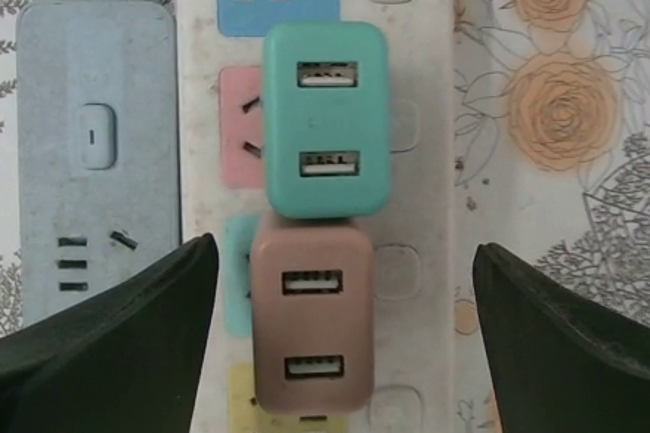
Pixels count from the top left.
Query: If the brown plug at [310, 316] is struck on the side facing toward the blue-grey power strip at [95, 181], which way does it get knocked from the camera's view, right or left?
Result: right
Query: For a person standing opposite the camera and facing it, which side of the white power strip at [426, 271] is the brown plug at [310, 316] on from their point of view, right or left?
Result: right
Query: If the image is cropped to the columns between its right edge and the white power strip at [426, 271]'s center, is the teal plug at [324, 118]'s center inside the crop?
Result: no
Query: To slide the blue-grey power strip at [95, 181] to the nearest side edge of the photo, which way should it move, right or left?
Result: left
